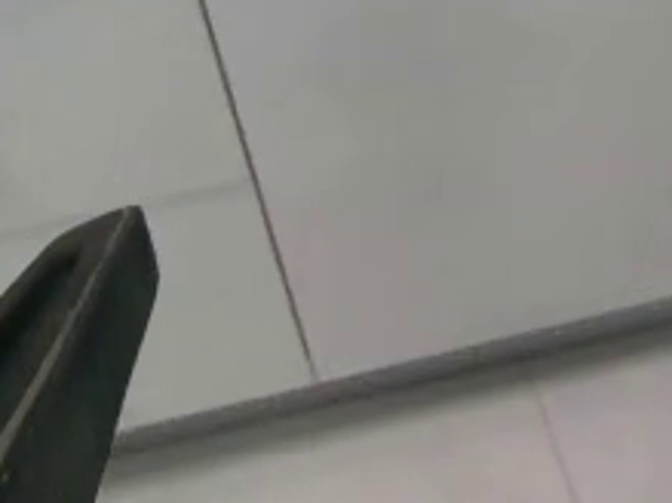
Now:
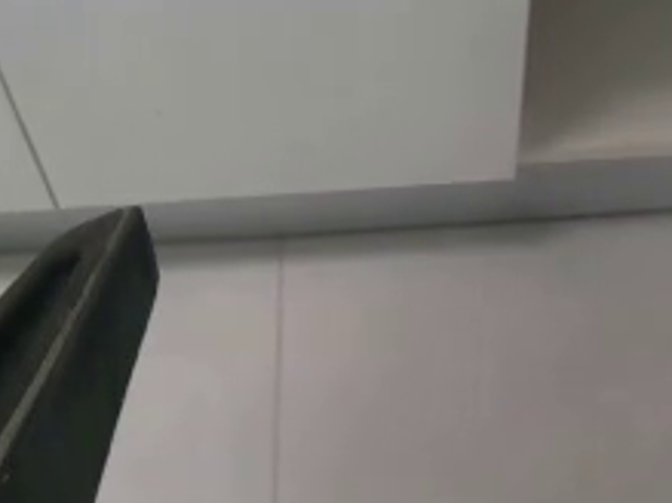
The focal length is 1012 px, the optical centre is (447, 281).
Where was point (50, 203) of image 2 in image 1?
[309, 378]
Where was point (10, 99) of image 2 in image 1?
[289, 282]
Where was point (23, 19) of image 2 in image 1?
[318, 197]
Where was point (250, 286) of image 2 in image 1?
[510, 421]
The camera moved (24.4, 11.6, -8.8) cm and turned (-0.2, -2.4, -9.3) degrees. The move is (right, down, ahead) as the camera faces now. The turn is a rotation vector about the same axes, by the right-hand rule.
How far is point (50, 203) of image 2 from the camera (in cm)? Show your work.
Match in image 1: (309, 378)
Lens distortion: small
With the camera's turn undone = (309, 378) rotated by (0.2, 2.4, 9.3) degrees = (338, 354)
Parallax in x = 338 - 50 = 288 px
Pixels from centre = 338 - 447 = -109 px
Depth = (focal length * move right - pixels from centre * move ahead) / parallax = (1012 * 24.4 - (-109) * (-8.8)) / 288 = (24692.8 - 959.2) / 288 = 23733.6 / 288 = 82.4 cm
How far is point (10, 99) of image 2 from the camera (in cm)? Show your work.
Match in image 1: (289, 282)
Lens distortion: small
With the camera's turn undone = (289, 282) rotated by (0.2, 2.4, 9.3) degrees = (334, 257)
Parallax in x = 334 - 10 = 324 px
Pixels from centre = 334 - 447 = -113 px
Depth = (focal length * move right - pixels from centre * move ahead) / parallax = (1012 * 24.4 - (-113) * (-8.8)) / 324 = (24692.8 - 994.4) / 324 = 23698.4 / 324 = 73.1 cm
